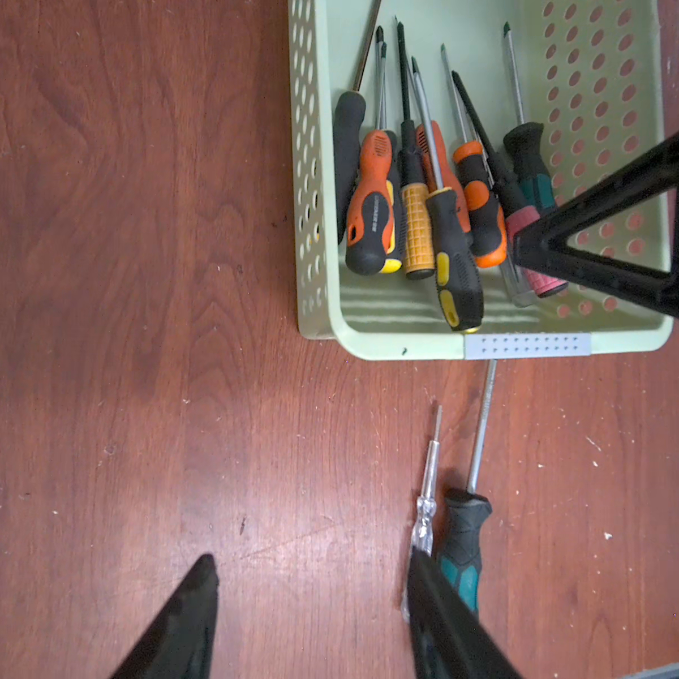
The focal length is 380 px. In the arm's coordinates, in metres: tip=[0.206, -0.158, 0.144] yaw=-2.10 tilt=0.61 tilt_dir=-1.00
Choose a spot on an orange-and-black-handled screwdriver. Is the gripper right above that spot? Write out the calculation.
Orange-and-black-handled screwdriver: pixel (371, 227)
Going straight down, the gripper lands at: (242, 460)
Offset right in the image ≈ 0.059 m
Offset up in the image ≈ 0.118 m
Image right, in the arm's axes = (cos(yaw), sin(yaw)) = (cos(-2.10), sin(-2.10)) = (-0.505, -0.863)
Image up, in the arm's axes = (-sin(yaw), cos(yaw)) = (0.863, -0.505)
Move = offset right × image right + offset up × image up = 0.059 × (-0.505, -0.863) + 0.118 × (0.863, -0.505) = (0.072, -0.111) m
Target = tip + move = (0.206, -0.158) + (0.072, -0.111) = (0.278, -0.269) m
Distance to move = √(0.072² + (-0.111)²) = 0.132 m
Lined up (within 0.02 m)? 0.132 ≥ 0.02, so no
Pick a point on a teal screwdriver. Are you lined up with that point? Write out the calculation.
Teal screwdriver: pixel (469, 507)
Going straight down, the gripper lands at: (242, 460)
Offset right in the image ≈ 0.139 m
Offset up in the image ≈ -0.032 m
Image right, in the arm's axes = (cos(yaw), sin(yaw)) = (cos(-2.10), sin(-2.10)) = (-0.505, -0.863)
Image up, in the arm's axes = (-sin(yaw), cos(yaw)) = (0.863, -0.505)
Move = offset right × image right + offset up × image up = 0.139 × (-0.505, -0.863) + (-0.032) × (0.863, -0.505) = (-0.098, -0.104) m
Target = tip + move = (0.206, -0.158) + (-0.098, -0.104) = (0.108, -0.262) m
Distance to move = √((-0.098)² + (-0.104)²) = 0.143 m
Lined up (within 0.02 m)? 0.143 ≥ 0.02, so no
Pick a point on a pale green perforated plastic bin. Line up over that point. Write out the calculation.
Pale green perforated plastic bin: pixel (586, 46)
Going straight down, the gripper lands at: (242, 460)
Offset right in the image ≈ 0.218 m
Offset up in the image ≈ 0.253 m
Image right, in the arm's axes = (cos(yaw), sin(yaw)) = (cos(-2.10), sin(-2.10)) = (-0.505, -0.863)
Image up, in the arm's axes = (-sin(yaw), cos(yaw)) = (0.863, -0.505)
Move = offset right × image right + offset up × image up = 0.218 × (-0.505, -0.863) + 0.253 × (0.863, -0.505) = (0.108, -0.316) m
Target = tip + move = (0.206, -0.158) + (0.108, -0.316) = (0.314, -0.474) m
Distance to move = √(0.108² + (-0.316)²) = 0.334 m
Lined up before the move (within 0.02 m)? 0.334 ≥ 0.02, so no
